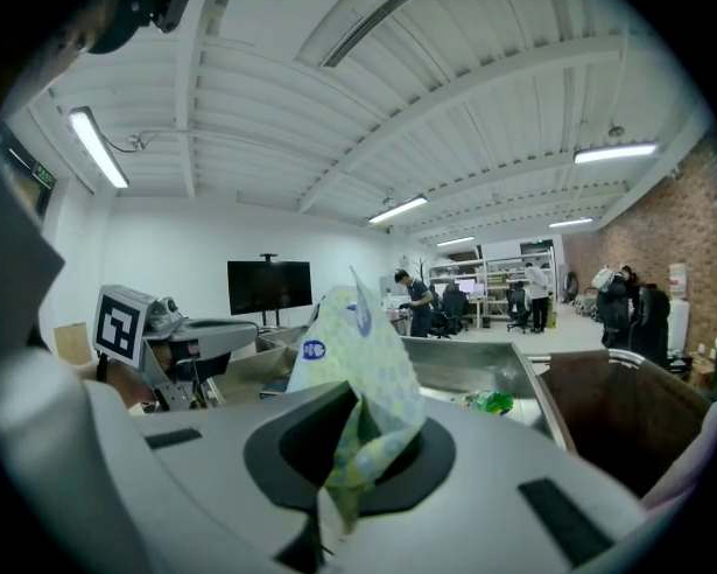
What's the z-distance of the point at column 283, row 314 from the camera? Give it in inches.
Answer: 115.0
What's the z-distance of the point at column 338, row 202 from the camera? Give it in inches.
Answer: 127.7
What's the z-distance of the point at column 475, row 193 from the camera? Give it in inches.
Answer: 114.8
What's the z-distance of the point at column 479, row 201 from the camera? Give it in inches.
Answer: 127.0
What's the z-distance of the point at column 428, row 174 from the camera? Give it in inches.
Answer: 98.4
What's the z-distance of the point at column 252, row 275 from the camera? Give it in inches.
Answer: 91.8
